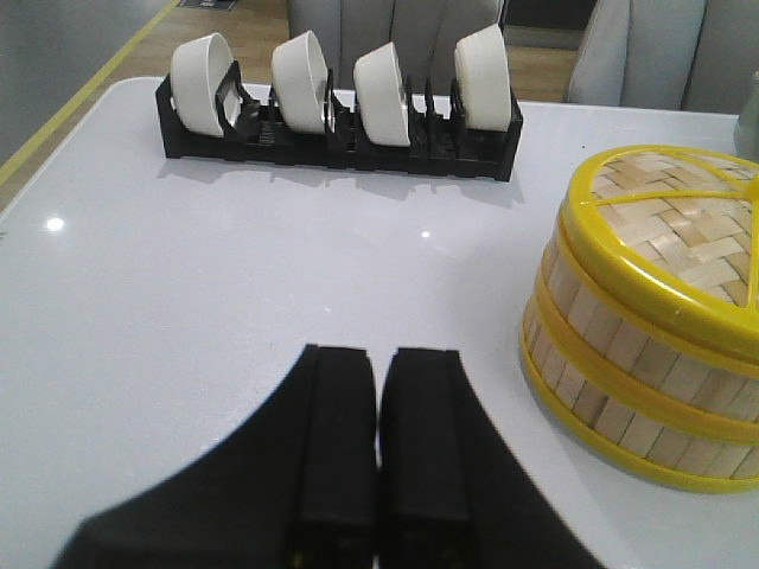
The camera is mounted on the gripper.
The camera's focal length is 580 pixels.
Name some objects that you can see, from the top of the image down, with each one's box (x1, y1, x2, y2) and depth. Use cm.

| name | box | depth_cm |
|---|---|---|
| gray chair | [565, 0, 759, 113] | 99.5 |
| white cup | [454, 24, 511, 132] | 63.1 |
| white cup | [272, 31, 327, 134] | 63.5 |
| white cup | [170, 33, 241, 138] | 62.5 |
| white cup | [353, 43, 410, 147] | 62.9 |
| black dish rack | [155, 60, 523, 181] | 70.0 |
| yellow bamboo steamer basket | [521, 146, 759, 492] | 34.1 |

